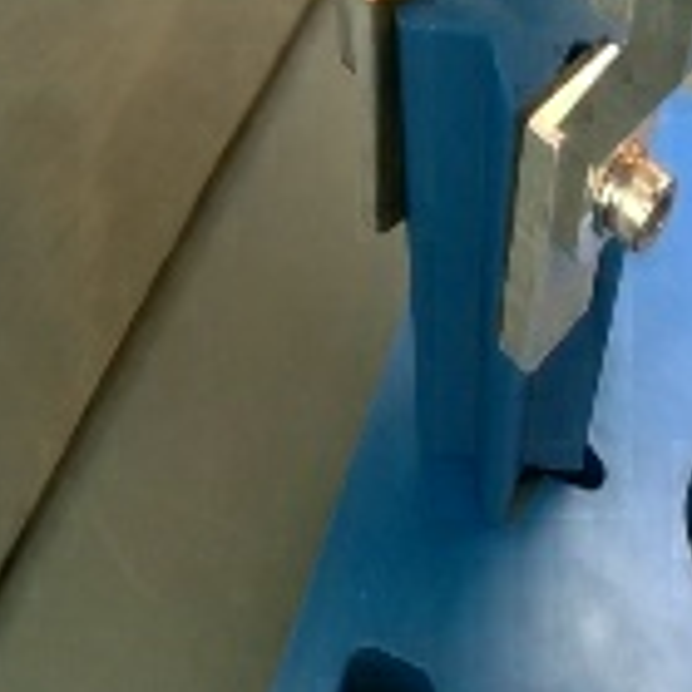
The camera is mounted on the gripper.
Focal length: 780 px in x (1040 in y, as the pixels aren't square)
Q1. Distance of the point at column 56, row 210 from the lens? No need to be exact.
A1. 0.28 m, roughly.

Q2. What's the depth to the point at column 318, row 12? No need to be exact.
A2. The point at column 318, row 12 sits about 0.37 m away.

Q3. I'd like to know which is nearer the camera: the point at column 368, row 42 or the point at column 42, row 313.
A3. The point at column 368, row 42 is closer.

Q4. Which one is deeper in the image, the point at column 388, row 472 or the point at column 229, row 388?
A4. The point at column 229, row 388, by depth.

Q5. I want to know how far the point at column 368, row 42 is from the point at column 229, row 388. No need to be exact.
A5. 0.16 m or so.

